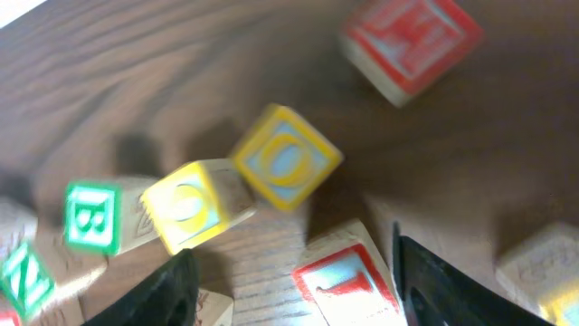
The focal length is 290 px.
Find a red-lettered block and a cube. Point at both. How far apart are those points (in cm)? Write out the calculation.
Red-lettered block: at (411, 36), depth ≈ 9.5 cm
Cube: at (109, 227), depth ≈ 12.5 cm
Difference across the image ≈ 13.5 cm
Depth difference = 12.5 − 9.5 = 3.0 cm
Distance = √(difference across the image² + depth difference²) = √(13.5² + 3.0²) = 13.8 cm
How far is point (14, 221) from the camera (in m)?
0.170
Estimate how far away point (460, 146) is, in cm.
12.0
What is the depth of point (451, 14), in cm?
9.2
